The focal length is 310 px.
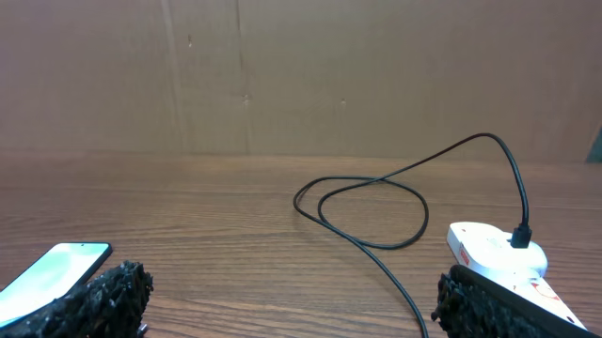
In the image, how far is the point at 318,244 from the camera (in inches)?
15.19

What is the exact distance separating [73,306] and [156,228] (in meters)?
0.390

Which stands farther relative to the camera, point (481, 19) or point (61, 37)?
point (61, 37)

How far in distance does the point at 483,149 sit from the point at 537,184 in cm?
11.4

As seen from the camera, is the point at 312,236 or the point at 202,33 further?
the point at 202,33

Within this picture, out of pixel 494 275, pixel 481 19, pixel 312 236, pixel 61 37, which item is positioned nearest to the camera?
pixel 494 275

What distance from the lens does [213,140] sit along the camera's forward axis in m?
0.650

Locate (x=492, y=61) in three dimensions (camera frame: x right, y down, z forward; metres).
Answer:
(0.341, -0.187, 0.531)

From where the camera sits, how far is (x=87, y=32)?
1.924 feet

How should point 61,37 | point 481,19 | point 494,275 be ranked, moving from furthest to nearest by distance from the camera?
1. point 61,37
2. point 481,19
3. point 494,275

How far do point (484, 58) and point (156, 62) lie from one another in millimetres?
609

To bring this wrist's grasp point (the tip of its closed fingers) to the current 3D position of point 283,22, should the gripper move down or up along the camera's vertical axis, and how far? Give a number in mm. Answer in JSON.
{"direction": "up", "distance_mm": 295}

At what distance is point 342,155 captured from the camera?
2.074 ft

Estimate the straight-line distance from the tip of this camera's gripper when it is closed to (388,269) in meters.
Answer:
0.272

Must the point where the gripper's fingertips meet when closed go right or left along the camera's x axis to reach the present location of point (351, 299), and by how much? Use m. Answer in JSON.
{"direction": "right", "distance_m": 0.054}

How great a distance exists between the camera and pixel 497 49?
52.2cm

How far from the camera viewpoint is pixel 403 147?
2.007ft

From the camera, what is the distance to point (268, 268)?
0.350 m

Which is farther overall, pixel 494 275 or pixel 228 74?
pixel 228 74

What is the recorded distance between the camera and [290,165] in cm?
59.4

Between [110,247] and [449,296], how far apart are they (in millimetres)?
403

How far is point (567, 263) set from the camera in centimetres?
34.7

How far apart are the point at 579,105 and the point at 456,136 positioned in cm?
21.1

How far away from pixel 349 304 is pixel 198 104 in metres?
0.487

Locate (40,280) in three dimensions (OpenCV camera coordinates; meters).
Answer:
(-0.280, 0.123, 0.329)

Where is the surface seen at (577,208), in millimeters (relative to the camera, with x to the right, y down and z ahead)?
(410, 60, 444)

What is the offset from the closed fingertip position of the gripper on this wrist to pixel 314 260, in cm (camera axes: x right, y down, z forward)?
(2.0, 7.5, 26.5)
